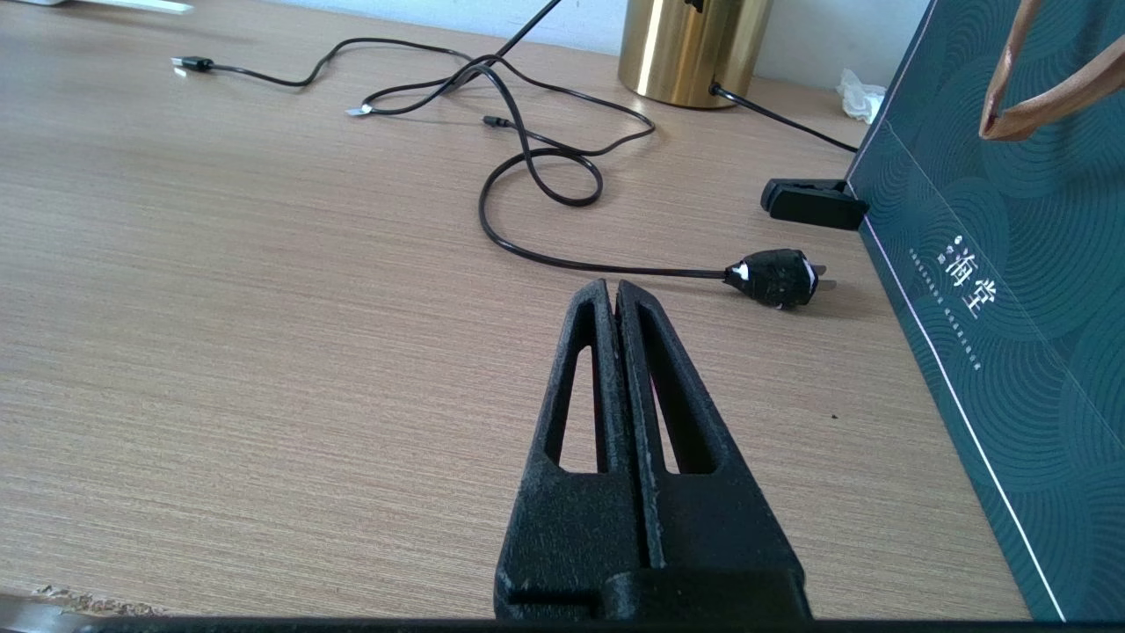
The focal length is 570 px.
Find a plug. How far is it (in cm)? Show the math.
Pixel: (775, 275)
Endpoints: (730, 284), (823, 273)
Size in the image = √((823 - 730)² + (284 - 273)²) = 94 px
Real size ≈ 5.2 cm
Depth = focal length × real size / size in the image = 570 × 5.2 / 94 = 31.5 cm
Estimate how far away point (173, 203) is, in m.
0.320
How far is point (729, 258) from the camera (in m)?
0.348
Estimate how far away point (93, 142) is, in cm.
35.6
